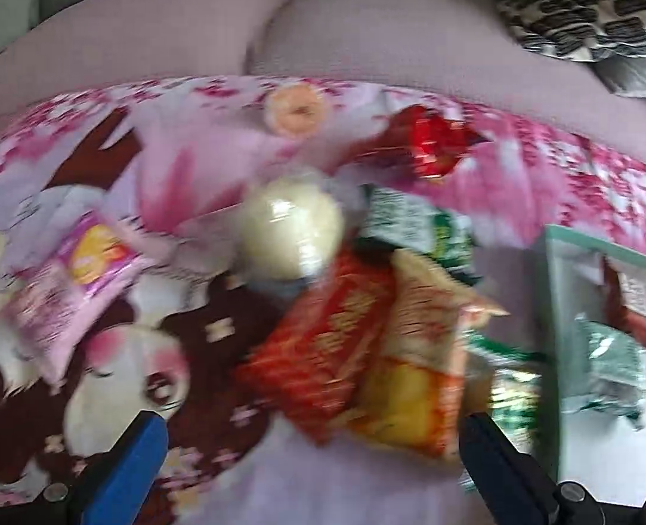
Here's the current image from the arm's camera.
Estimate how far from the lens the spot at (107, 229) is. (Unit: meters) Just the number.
0.195
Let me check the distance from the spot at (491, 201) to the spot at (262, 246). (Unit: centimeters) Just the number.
17.8
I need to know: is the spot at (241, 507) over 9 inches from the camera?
no
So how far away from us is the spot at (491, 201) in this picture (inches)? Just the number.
10.1
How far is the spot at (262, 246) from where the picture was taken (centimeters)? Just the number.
18.9
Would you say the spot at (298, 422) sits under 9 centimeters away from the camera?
no
